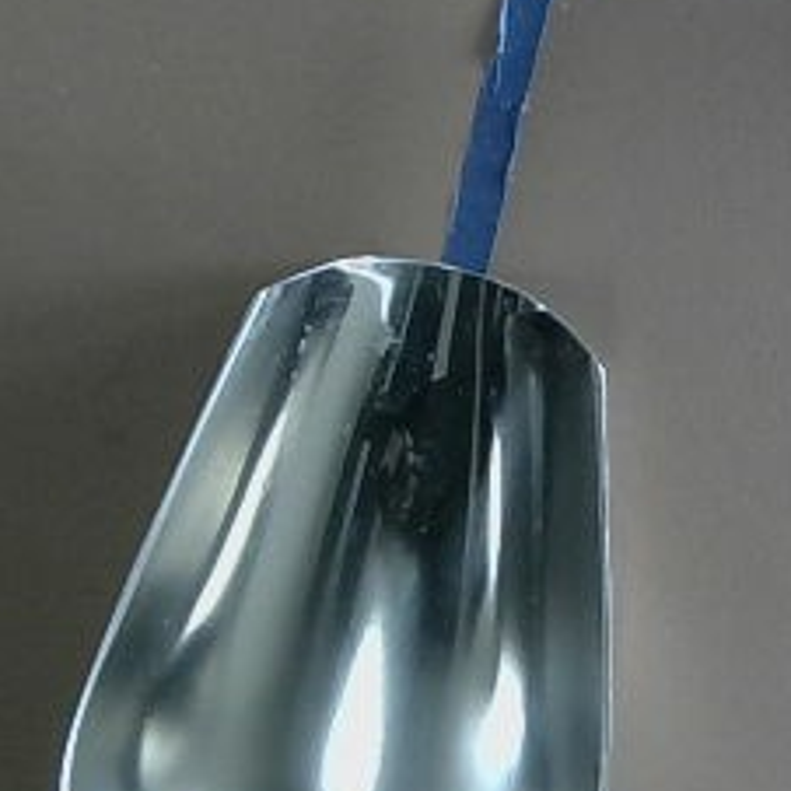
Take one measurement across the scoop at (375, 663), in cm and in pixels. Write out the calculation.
Physical size: about 9.6 cm
Edge pixels: (96, 663), (607, 663)
Size in the image = 607 - 96 = 511 px
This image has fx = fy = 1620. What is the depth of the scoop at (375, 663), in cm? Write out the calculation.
Distance = focal length * physical size / size in the image = 1620 * 9.6 / 511 = 30.4 cm
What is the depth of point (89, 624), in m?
0.328
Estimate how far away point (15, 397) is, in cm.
33.0
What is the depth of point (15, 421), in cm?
33.0
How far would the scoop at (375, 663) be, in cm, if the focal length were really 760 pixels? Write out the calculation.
Distance = focal length * physical size / size in the image = 760 * 9.6 / 511 = 14.3 cm
